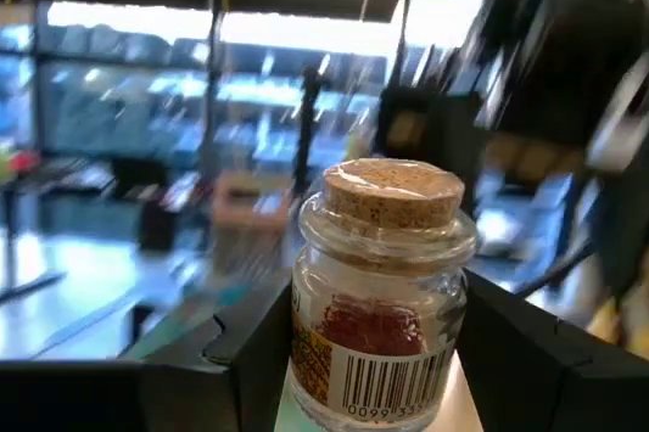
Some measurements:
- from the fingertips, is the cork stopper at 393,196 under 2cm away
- No
